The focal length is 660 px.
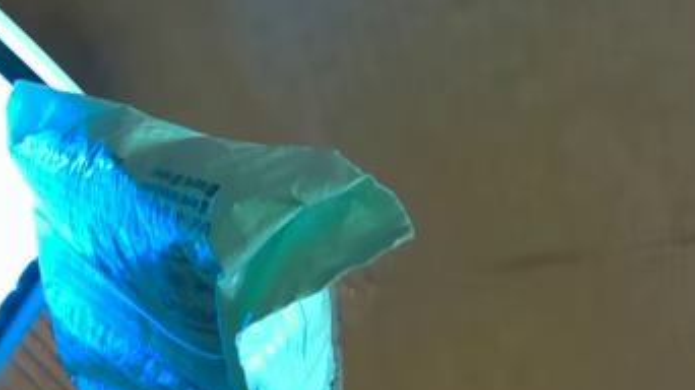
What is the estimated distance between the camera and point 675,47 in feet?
0.594

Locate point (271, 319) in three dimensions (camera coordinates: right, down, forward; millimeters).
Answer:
(-10, 16, 83)

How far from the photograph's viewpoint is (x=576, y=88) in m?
0.194

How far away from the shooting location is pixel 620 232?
214 millimetres

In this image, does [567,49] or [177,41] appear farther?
[177,41]

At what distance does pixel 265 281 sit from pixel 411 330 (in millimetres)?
188

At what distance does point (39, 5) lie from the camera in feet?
0.749

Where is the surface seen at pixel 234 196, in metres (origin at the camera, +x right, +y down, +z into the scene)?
(-0.015, 0.000, 0.087)

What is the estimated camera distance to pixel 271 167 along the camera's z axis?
3.64 inches

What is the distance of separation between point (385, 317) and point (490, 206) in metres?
0.068

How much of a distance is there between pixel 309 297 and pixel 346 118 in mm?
138

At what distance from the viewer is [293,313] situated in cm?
8.6

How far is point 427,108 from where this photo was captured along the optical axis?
21.0 centimetres

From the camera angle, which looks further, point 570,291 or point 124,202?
point 570,291

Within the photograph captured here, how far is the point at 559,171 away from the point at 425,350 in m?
0.096

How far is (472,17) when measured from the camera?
19.1cm

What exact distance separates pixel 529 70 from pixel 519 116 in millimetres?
15

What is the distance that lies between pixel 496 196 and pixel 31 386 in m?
0.185

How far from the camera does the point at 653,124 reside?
194 millimetres

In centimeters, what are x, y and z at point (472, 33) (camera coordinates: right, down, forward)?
(3.6, -4.7, 19.4)

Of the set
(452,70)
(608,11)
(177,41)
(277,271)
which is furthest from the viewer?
(177,41)

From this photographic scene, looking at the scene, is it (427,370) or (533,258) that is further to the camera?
(427,370)

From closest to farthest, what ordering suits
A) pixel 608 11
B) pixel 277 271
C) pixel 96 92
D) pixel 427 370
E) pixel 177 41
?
pixel 277 271
pixel 608 11
pixel 177 41
pixel 96 92
pixel 427 370
